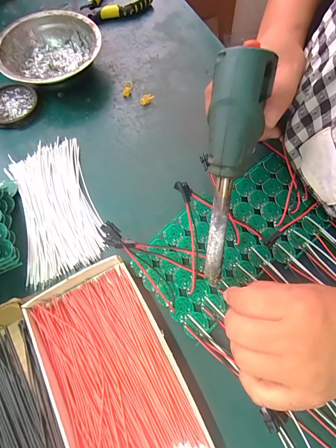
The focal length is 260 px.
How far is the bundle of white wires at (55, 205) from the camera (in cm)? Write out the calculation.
Opposite edges: (41, 143), (66, 275)
Real size: about 14.4 cm
Size in the image = sqrt((66 - 41)^2 + (275 - 143)^2) = 134 px
Depth = focal length * real size / size in the image = 260 * 14.4 / 134 = 27.9 cm
